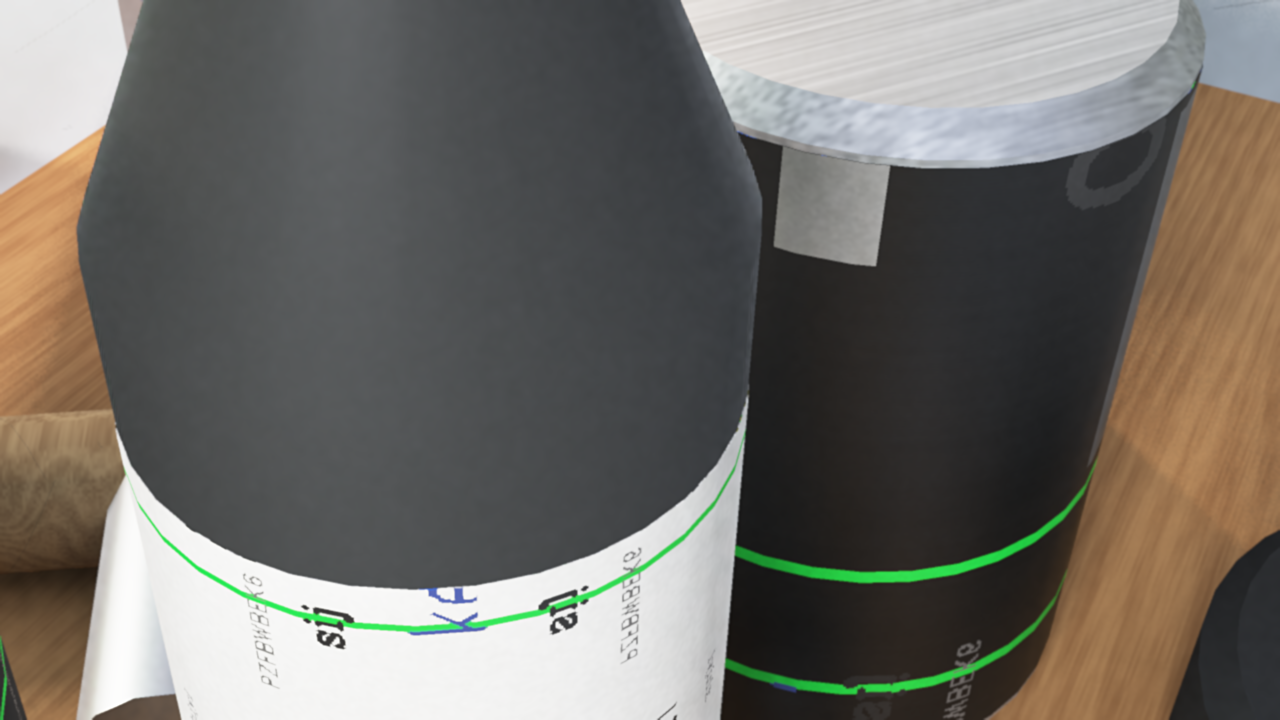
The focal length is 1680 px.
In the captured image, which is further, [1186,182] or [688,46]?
[1186,182]

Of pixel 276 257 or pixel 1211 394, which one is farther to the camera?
pixel 1211 394

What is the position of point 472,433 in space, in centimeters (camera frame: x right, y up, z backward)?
(-1.2, -0.5, -12.0)

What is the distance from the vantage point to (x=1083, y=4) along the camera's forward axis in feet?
0.650

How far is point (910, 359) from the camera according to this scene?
0.195 metres

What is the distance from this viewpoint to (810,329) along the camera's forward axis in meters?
0.195

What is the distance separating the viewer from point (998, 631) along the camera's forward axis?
0.234m

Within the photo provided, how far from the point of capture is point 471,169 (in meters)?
0.114

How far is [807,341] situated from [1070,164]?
0.118 ft

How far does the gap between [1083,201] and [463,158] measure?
9.5 centimetres

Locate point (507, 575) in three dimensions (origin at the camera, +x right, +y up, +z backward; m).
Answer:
(-0.010, -0.017, -0.130)

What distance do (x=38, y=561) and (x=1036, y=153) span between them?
167mm

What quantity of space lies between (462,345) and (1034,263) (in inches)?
3.64

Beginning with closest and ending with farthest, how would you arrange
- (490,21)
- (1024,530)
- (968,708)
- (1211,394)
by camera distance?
(490,21), (1024,530), (968,708), (1211,394)

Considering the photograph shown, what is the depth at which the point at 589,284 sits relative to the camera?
0.394 feet

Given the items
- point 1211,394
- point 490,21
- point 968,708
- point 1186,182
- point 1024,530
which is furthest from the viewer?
point 1186,182

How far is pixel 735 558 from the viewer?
8.76 inches

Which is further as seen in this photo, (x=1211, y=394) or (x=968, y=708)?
(x=1211, y=394)

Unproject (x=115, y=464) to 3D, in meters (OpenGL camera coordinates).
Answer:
(-0.080, -0.016, -0.258)

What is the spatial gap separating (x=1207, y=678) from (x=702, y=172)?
0.423 feet

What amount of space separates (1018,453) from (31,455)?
5.84 inches

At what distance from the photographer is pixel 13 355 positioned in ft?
1.032

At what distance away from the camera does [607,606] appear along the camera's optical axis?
0.138 metres
